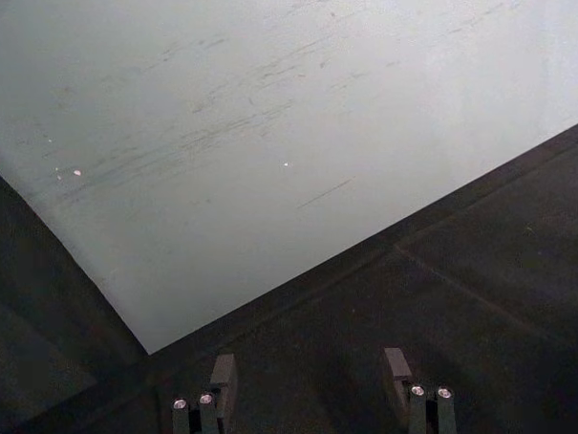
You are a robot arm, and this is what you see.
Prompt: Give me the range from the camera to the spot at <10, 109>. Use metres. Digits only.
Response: 0.553

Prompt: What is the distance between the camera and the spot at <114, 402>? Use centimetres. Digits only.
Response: 36.8

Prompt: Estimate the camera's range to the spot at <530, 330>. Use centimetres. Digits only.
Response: 28.1

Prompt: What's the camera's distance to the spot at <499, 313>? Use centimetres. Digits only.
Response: 30.1

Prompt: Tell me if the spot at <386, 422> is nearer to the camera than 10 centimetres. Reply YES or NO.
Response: NO.

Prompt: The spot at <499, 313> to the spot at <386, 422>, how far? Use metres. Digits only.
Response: 0.129

